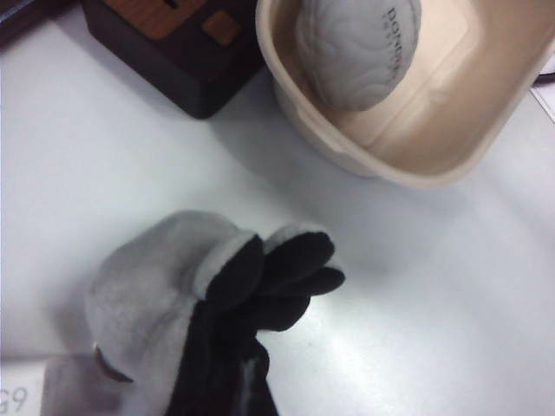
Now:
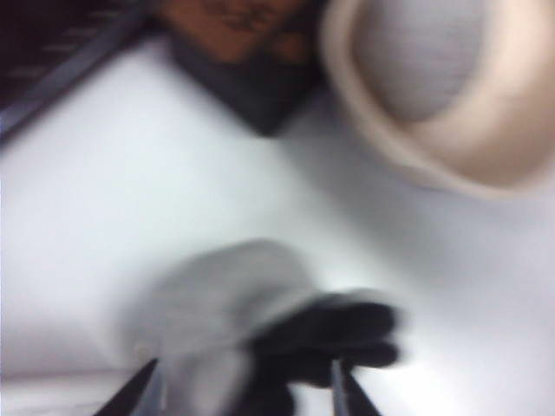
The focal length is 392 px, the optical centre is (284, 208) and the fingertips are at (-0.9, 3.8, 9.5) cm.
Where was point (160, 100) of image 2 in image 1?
[81, 76]
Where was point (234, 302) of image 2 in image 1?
[171, 273]
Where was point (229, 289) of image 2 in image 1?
[165, 262]
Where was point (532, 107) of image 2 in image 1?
[453, 101]
